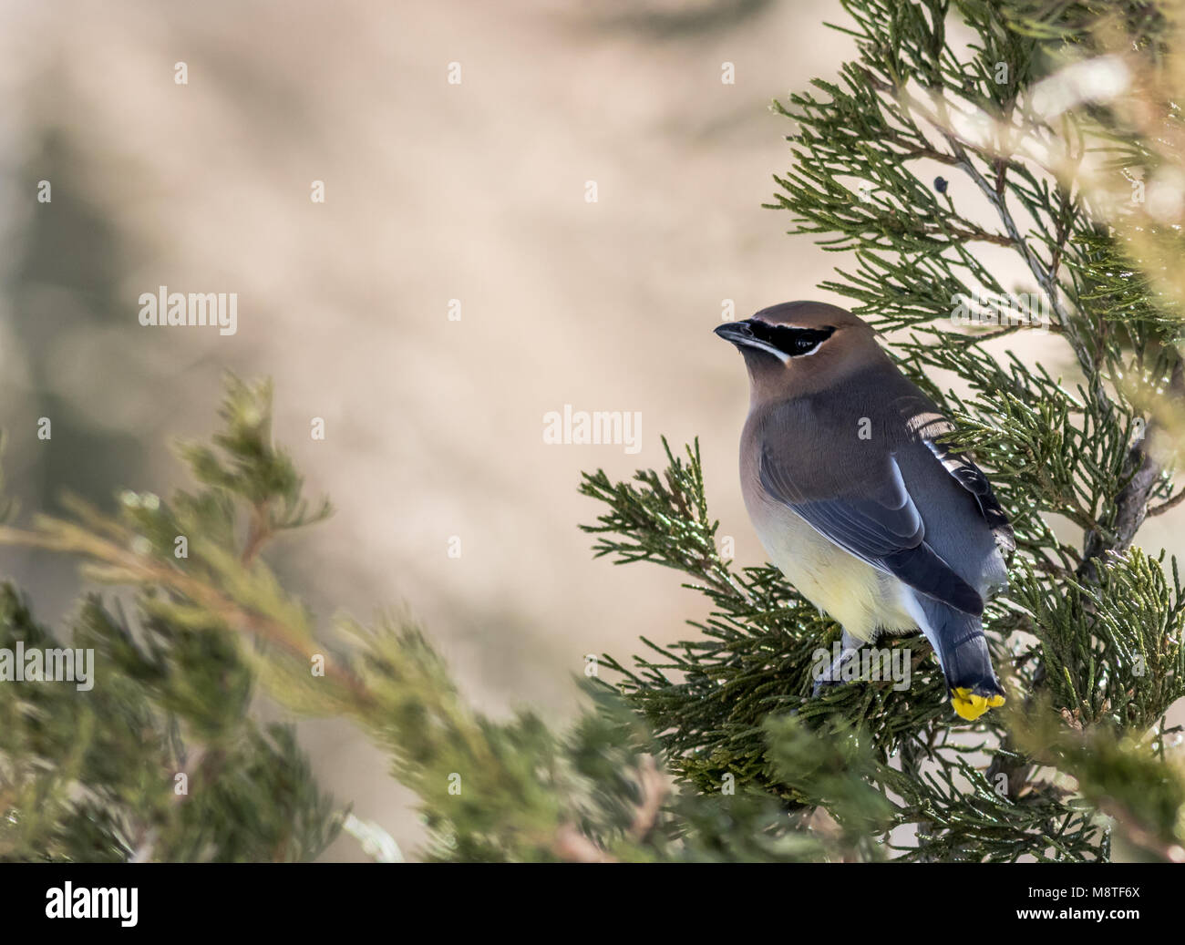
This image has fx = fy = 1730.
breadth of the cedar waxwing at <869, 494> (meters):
0.066
